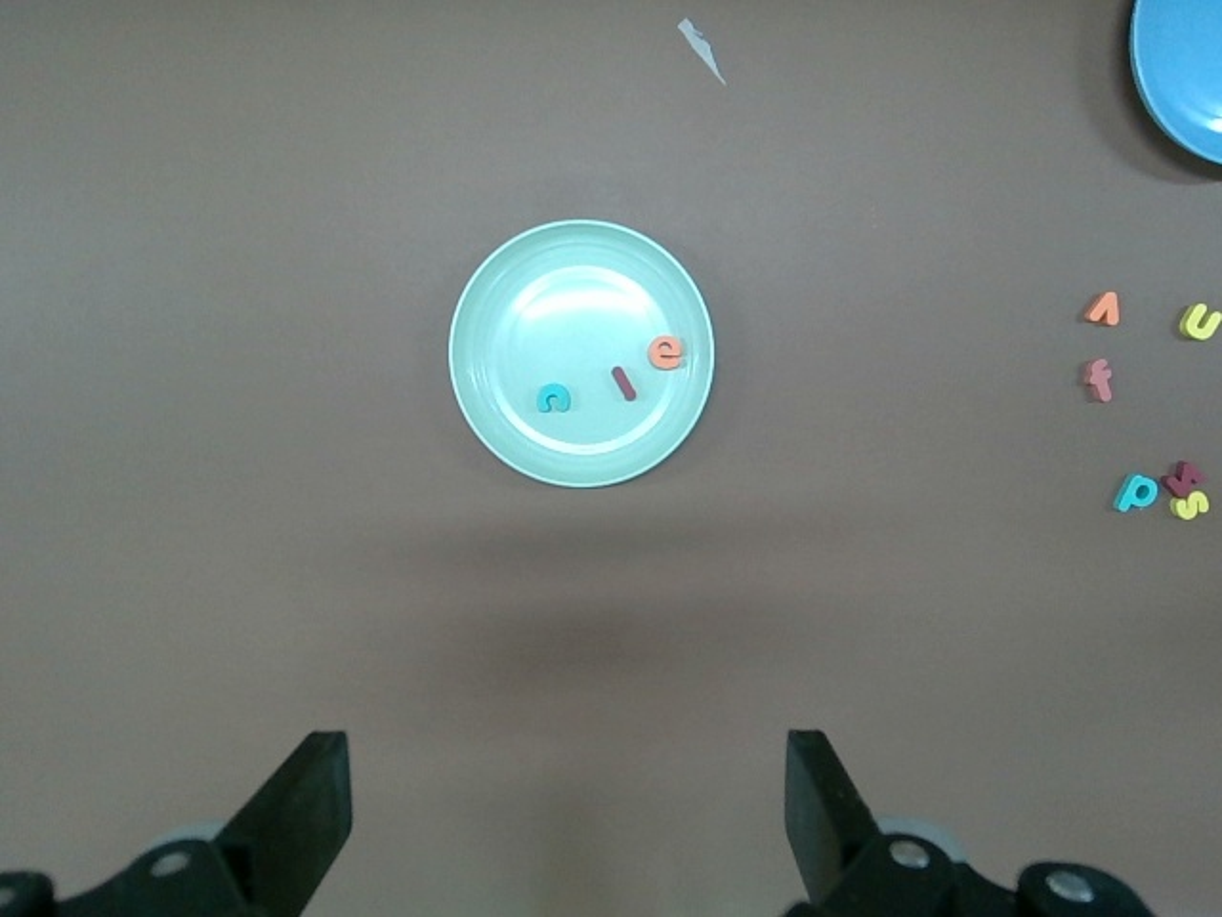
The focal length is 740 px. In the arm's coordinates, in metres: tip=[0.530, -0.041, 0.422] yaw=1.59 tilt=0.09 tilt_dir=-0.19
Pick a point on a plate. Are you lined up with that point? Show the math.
Plate: at (562, 386)
Going straight down, the gripper lands at: (613, 452)
Error right in the picture ~ -0.039 m
Error up in the picture ~ 0.051 m
Picture right, in the arm's axes = (cos(yaw), sin(yaw)) = (cos(1.59), sin(1.59)) = (-0.019, 1.000)
Picture up, in the arm's axes = (-sin(yaw), cos(yaw)) = (-1.000, -0.019)
Move = error right * picture right + error up * picture up = -0.039 * (-0.019, 1.000) + 0.051 * (-1.000, -0.019) = (-0.050, -0.040) m
Goal = tip + move = (0.530, -0.041) + (-0.050, -0.040) = (0.480, -0.081) m
Length of the move = sqrt((-0.050)**2 + (-0.040)**2) = 0.064 m
Lined up (within 0.02 m)? 0.064 >= 0.02, so no
